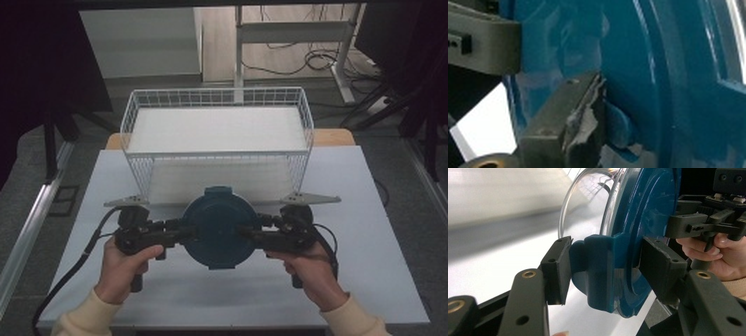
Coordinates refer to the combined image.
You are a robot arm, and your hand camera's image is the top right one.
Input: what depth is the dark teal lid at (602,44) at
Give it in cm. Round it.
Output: 10
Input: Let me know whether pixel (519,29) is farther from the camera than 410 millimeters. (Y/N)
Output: N
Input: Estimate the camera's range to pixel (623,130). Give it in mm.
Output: 93
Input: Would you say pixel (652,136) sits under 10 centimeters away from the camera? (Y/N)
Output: Y
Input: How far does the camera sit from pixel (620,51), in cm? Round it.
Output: 9
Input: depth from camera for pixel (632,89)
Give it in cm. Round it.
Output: 9
